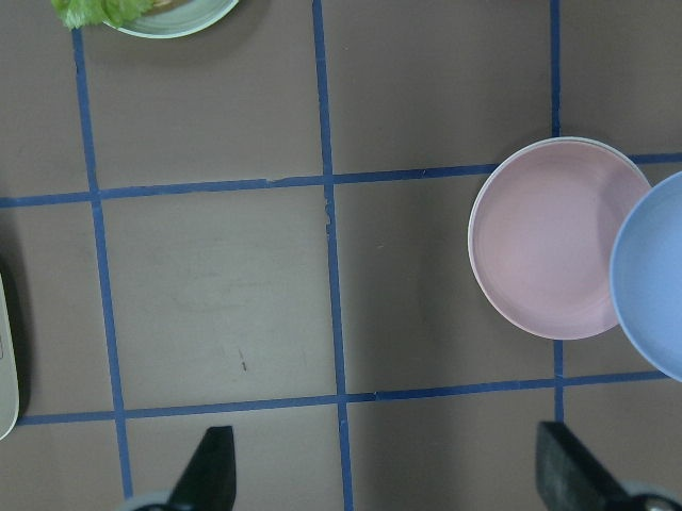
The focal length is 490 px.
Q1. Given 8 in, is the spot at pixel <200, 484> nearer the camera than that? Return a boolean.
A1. True

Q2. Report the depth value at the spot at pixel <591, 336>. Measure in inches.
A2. I'd estimate 21.5 in.

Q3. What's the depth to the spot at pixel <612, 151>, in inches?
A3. Close to 19.4 in.

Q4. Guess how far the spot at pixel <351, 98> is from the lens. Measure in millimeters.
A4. 511 mm from the camera.

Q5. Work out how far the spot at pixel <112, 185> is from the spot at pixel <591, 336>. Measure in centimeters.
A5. Just about 54.0 cm.

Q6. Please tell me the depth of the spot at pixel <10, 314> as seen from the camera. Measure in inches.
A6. It's 20.6 in away.

